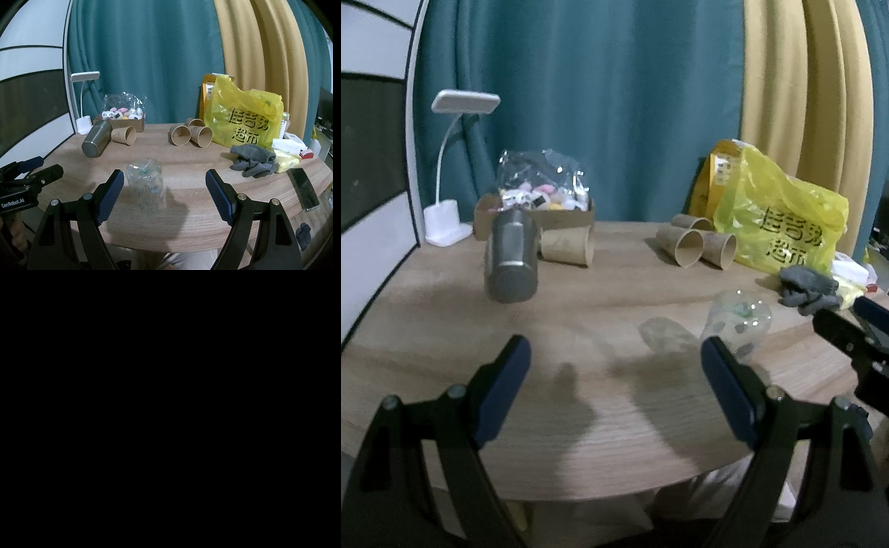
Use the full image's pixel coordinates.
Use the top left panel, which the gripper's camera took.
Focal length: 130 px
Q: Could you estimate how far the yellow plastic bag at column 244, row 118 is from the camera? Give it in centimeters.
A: Around 40.0 cm
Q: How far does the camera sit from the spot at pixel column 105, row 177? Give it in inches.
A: Around 12.5 in
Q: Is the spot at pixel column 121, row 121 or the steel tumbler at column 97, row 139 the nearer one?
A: The steel tumbler at column 97, row 139
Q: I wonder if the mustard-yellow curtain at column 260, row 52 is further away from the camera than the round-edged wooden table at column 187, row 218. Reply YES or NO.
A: YES
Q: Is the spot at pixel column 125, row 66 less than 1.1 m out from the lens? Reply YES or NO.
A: YES
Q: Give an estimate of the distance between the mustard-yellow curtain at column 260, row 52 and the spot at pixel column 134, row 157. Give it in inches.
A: Around 31.7 in
